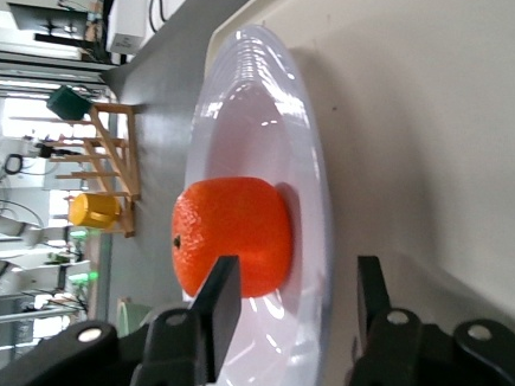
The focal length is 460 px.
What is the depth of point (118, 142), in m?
1.00
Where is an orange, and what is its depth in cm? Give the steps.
Pixel: (225, 216)
Edges: (172, 236), (291, 236)
Apparent size = 291 − 172 = 119 px
True size ≈ 6.2 cm
Distance from the camera = focal length × true size ÷ apparent size = 460 × 6.2 ÷ 119 = 24.0 cm
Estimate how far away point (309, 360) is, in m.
0.16
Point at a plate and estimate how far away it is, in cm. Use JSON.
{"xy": [255, 127], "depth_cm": 28.2}
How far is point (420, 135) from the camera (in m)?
0.17
